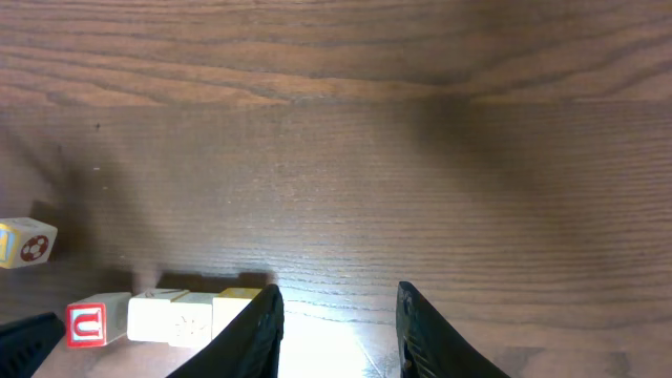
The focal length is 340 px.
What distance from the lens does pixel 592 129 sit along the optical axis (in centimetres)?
24.9

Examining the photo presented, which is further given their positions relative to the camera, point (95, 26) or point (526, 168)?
point (95, 26)

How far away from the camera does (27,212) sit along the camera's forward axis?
11.05 inches

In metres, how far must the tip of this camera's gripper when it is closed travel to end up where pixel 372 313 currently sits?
0.173

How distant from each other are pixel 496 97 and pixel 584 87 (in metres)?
0.065

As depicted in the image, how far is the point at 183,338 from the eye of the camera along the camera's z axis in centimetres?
23.4

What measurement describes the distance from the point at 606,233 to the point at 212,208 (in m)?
0.295

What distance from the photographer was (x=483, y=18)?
0.854 feet

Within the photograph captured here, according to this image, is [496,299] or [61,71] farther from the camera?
[61,71]

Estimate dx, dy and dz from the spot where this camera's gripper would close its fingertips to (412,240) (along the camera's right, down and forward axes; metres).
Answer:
(0.060, 0.005, 0.160)

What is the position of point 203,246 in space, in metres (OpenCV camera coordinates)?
(-0.102, 0.046, 0.268)

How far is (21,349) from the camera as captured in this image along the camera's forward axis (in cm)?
21.7

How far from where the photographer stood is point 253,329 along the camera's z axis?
0.069m

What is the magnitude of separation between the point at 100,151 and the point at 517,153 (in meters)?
0.330

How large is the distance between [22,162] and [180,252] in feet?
0.520

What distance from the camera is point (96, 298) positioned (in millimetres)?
252

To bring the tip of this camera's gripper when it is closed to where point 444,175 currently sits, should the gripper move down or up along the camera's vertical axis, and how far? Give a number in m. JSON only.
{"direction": "up", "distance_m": 0.043}

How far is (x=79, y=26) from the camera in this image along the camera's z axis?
0.940 ft

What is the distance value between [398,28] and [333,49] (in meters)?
0.053

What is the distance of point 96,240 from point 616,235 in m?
0.399

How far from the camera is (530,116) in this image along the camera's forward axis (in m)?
0.253

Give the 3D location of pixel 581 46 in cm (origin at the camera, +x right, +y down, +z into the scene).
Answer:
(18.7, -10.6, 25.3)

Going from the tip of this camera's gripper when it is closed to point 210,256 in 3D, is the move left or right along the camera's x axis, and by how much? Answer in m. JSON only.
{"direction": "left", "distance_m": 0.096}

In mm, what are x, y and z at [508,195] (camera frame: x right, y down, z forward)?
(130, 6, 252)
